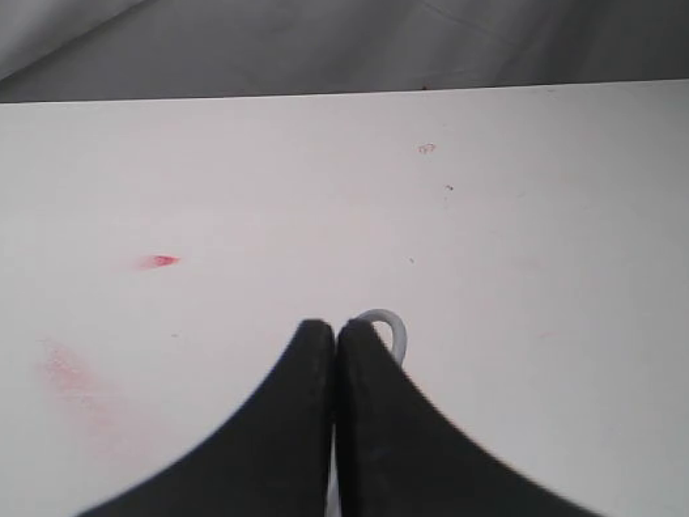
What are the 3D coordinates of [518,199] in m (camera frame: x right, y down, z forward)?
(0.138, -0.047, 0.515)

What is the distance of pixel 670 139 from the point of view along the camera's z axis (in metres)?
0.59

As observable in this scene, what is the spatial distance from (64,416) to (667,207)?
442mm

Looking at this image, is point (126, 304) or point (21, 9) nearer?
point (126, 304)

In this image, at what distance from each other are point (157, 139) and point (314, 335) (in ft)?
1.83

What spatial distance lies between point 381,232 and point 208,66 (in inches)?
23.17

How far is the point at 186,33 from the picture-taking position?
0.92 metres

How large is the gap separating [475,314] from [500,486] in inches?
13.85

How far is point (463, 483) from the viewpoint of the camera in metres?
0.07

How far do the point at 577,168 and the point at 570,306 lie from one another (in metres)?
0.18

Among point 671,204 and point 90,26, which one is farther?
point 90,26

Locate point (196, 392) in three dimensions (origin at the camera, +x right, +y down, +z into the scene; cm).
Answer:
(-8.3, 7.5, 36.7)

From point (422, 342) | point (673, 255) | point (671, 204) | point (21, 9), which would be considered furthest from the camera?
point (21, 9)

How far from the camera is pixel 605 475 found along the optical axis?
1.055ft

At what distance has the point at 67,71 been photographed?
95.3cm

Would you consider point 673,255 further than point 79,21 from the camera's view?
No

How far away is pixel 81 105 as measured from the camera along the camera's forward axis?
0.69 m

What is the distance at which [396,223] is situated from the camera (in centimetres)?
49.3

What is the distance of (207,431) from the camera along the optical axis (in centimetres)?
34.6

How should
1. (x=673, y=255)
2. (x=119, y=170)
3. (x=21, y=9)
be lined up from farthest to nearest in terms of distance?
(x=21, y=9)
(x=119, y=170)
(x=673, y=255)

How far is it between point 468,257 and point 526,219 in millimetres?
67

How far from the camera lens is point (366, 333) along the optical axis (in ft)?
0.36

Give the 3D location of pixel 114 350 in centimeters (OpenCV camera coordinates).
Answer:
(-14.0, 5.5, 39.5)
